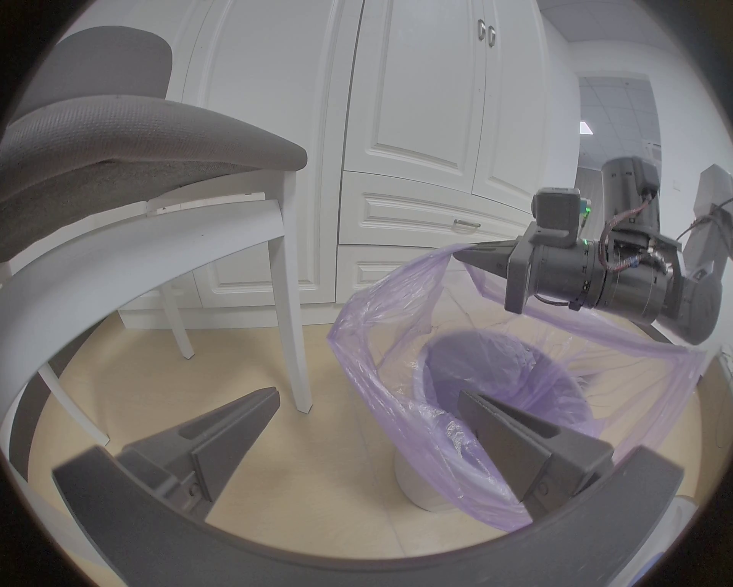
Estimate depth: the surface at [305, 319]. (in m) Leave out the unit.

0.611

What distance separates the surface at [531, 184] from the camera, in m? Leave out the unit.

0.563

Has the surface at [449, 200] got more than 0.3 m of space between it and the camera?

Yes.

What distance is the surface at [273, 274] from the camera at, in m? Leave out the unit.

0.225

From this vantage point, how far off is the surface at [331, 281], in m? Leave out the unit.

0.557

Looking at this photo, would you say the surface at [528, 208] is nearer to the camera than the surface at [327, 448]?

No.

